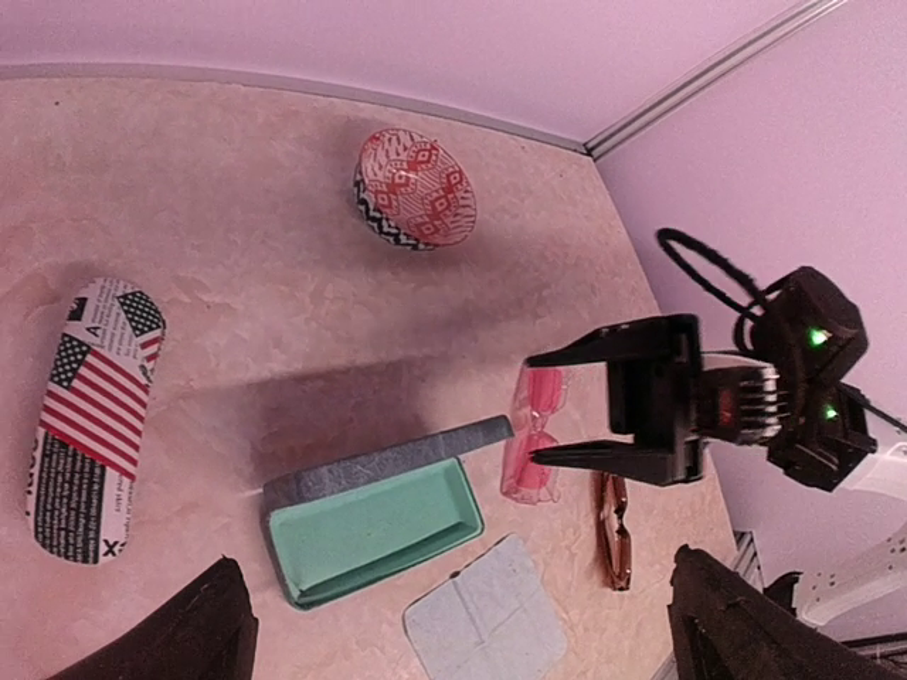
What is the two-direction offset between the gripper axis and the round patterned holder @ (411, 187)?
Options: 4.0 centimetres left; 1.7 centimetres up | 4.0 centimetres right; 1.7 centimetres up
4.0 centimetres left; 1.7 centimetres up

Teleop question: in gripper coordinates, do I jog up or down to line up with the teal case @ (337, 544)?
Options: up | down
down

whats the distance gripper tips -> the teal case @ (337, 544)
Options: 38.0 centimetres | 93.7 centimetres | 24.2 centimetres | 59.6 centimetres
24.2 centimetres

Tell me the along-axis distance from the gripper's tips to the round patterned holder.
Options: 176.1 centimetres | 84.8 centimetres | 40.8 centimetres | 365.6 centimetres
40.8 centimetres

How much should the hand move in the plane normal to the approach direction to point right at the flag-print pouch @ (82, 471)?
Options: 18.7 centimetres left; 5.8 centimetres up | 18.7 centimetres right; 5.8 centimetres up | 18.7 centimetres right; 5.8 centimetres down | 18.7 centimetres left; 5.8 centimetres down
18.7 centimetres left; 5.8 centimetres down

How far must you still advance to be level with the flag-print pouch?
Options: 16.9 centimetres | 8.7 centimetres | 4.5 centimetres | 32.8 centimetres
8.7 centimetres

